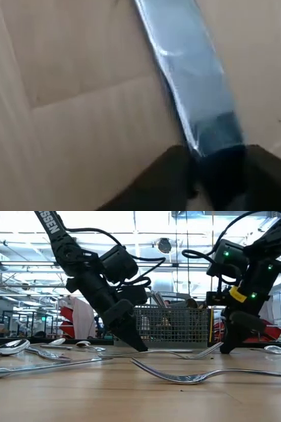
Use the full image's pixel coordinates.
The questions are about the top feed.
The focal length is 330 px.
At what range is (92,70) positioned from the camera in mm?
90

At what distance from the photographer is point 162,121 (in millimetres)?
90

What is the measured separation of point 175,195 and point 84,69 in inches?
1.61

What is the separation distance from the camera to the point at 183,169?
0.273 feet

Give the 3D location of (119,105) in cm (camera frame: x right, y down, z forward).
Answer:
(-0.5, 0.0, 8.9)

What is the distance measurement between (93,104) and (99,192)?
2.3cm

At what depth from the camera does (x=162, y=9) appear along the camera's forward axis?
8.9 cm

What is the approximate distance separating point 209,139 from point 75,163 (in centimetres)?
3.6

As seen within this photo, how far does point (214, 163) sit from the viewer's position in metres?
0.090

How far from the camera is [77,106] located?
0.296 feet

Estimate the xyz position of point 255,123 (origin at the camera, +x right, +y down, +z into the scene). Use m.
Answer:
(0.032, 0.005, 0.088)

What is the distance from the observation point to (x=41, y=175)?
0.294 ft

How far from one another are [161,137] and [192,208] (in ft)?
0.072

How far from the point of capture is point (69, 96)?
9.0 cm
